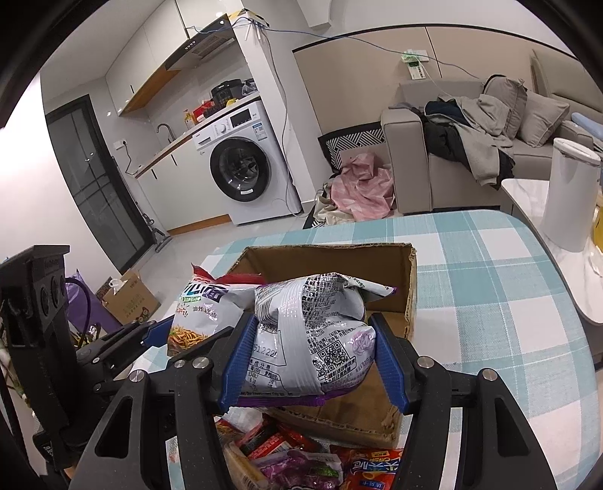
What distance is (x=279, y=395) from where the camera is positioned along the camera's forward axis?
96mm

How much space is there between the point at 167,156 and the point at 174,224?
2.821 feet

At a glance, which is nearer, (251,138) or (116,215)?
(251,138)

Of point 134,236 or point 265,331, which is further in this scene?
point 134,236

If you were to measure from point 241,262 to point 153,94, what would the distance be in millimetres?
2941

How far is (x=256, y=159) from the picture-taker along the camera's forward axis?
4.482ft

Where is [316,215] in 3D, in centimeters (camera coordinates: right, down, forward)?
(2.2, -29.5, 144.4)

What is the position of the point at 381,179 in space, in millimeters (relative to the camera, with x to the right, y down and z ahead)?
(473, -574, 1476)

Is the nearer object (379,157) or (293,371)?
(293,371)

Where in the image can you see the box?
(410, 279)

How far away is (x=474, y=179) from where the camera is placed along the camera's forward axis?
2.824ft

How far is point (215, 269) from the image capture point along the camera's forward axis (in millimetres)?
476

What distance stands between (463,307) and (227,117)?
5.243 feet

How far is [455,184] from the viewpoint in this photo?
933 millimetres

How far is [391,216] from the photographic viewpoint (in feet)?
4.04

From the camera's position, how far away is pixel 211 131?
131.1 cm

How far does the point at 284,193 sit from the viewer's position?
1.53 metres

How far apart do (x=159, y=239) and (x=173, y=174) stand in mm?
934
